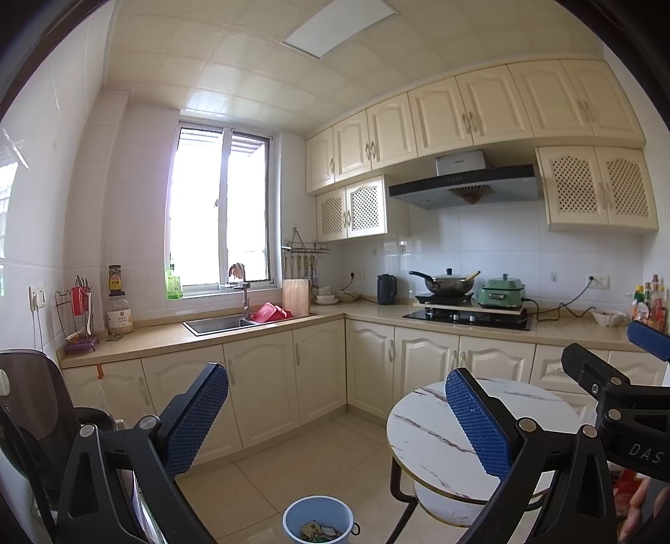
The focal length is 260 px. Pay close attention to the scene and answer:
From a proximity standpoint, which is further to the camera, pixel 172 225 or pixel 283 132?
pixel 283 132

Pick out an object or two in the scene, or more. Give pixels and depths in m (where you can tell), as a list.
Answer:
- light blue bucket (318, 519)
- round marble-top table (427, 435): 0.505 m
- black chair (29, 419)

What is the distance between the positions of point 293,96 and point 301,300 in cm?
164.1

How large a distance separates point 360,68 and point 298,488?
2588mm

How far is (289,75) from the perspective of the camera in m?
1.36

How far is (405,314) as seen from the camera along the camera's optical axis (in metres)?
1.79

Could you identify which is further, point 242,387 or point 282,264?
point 282,264

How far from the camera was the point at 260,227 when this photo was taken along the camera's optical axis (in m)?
2.21

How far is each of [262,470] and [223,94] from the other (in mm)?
2574

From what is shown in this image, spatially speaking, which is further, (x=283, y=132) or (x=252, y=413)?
(x=283, y=132)

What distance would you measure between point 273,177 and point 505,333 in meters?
2.23

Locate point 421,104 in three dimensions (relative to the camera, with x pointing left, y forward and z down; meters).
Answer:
(-0.597, 1.443, -1.323)

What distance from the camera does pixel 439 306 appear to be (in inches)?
59.09

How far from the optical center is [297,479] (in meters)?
1.16

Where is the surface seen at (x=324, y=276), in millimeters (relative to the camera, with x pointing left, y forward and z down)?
(111, 2548, -147)

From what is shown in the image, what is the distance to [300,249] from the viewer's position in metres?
2.36

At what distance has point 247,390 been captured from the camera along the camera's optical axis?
144.7 cm

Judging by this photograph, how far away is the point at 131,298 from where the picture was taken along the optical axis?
1.36 m
